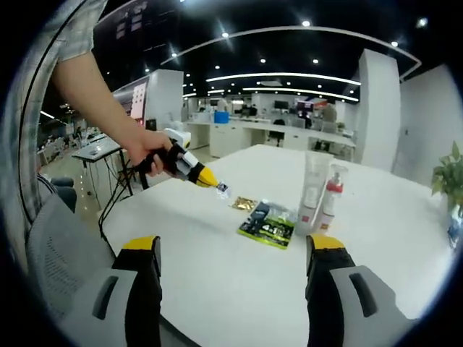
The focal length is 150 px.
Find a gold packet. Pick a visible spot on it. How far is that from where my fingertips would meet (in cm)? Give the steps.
Where the fingertips would meet: pixel (245, 233), depth ~ 12.8 cm
Gold packet: pixel (243, 204), depth ~ 44.2 cm
Forward = object depth - fingertip depth = 44.2 - 12.8 = 31.4 cm
Right of the fingertips ~ 1.9 cm
Down from the fingertips ~ 4.3 cm
Straight-line distance = sqrt(forward**2 + right**2 + down**2) = sqrt(31.4**2 + 1.9**2 + 4.3**2) = 31.7 cm
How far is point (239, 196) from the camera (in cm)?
48.1
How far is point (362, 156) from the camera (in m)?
1.876
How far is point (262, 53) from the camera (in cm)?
322.4
